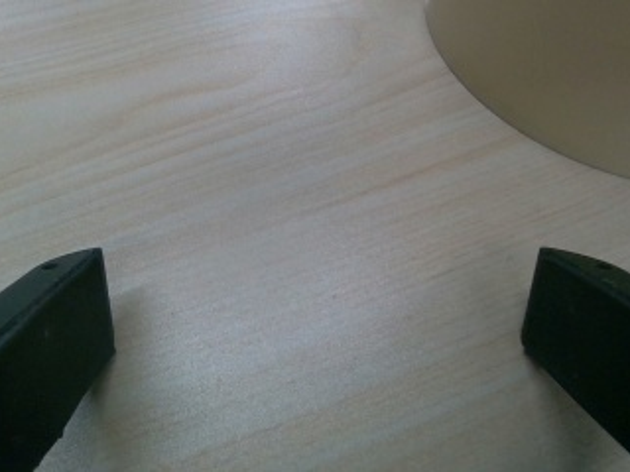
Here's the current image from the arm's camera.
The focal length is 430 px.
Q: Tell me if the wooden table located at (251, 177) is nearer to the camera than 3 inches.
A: no
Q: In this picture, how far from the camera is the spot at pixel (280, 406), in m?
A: 0.113 metres
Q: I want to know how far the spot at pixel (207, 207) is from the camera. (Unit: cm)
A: 13.8 centimetres
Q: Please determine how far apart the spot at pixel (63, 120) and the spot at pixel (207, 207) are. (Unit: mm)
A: 67 millimetres
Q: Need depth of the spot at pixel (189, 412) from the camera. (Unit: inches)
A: 4.3 inches
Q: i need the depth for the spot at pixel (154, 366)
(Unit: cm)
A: 11.4 centimetres
